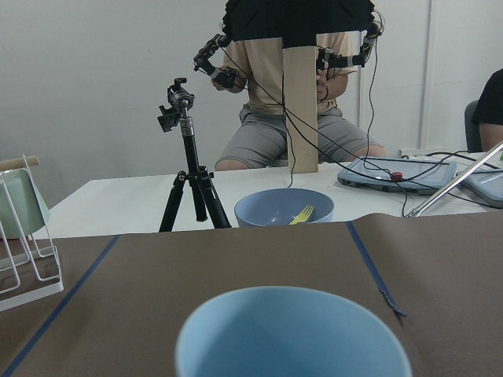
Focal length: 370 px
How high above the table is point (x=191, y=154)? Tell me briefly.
Its height is 0.120 m.
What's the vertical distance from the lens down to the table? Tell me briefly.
It's 0.273 m up.
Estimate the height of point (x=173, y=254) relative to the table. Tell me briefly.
It's 0.000 m up.
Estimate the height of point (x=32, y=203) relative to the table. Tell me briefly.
Its height is 0.112 m.
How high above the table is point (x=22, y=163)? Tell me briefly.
Its height is 0.168 m.
